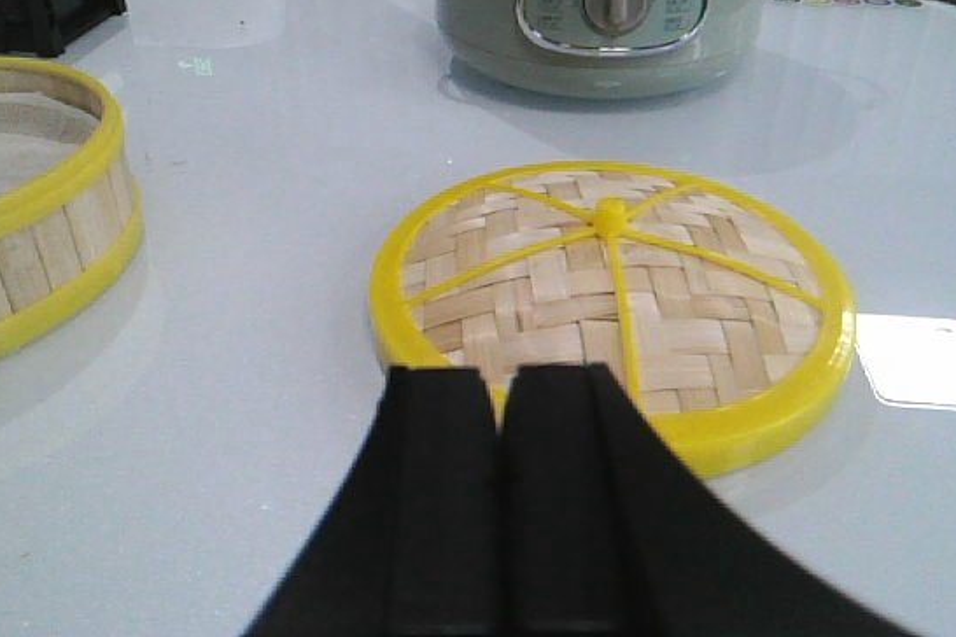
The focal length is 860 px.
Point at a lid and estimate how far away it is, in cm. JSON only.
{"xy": [613, 294], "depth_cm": 35.8}
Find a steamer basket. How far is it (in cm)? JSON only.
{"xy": [13, 209], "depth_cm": 36.0}
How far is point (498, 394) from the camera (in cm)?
32.8
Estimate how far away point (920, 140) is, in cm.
56.7
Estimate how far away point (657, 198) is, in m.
0.434
